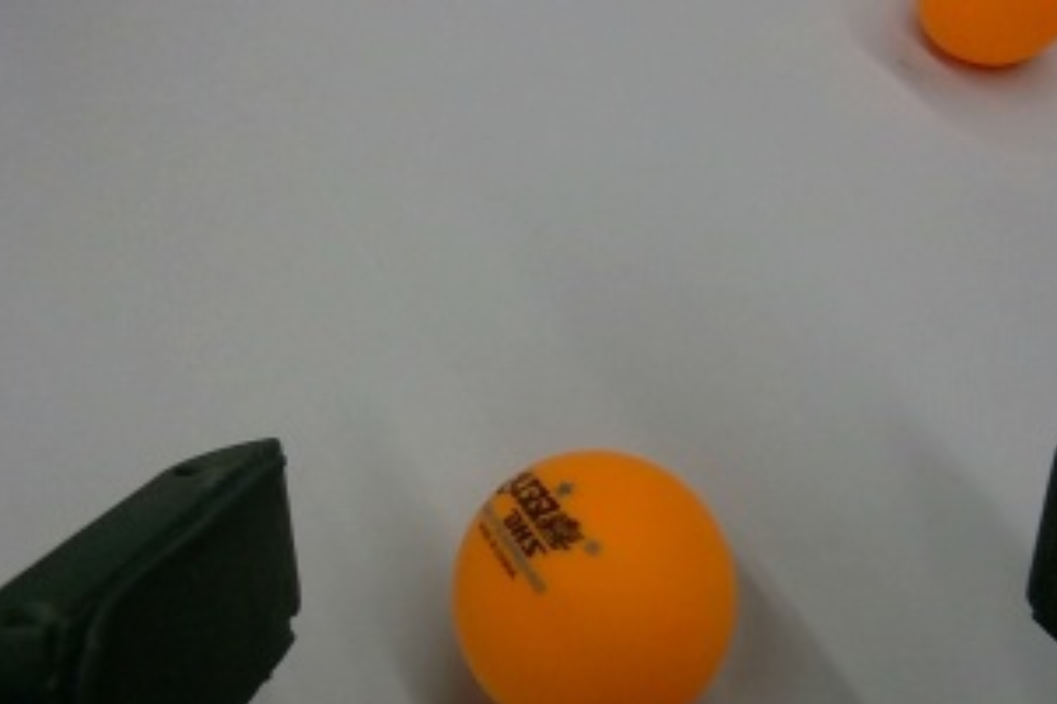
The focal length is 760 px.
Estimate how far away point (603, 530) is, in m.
0.092
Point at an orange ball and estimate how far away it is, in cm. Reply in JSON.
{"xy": [596, 590], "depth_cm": 8.9}
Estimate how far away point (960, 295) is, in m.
0.158
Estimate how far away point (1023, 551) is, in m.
0.134
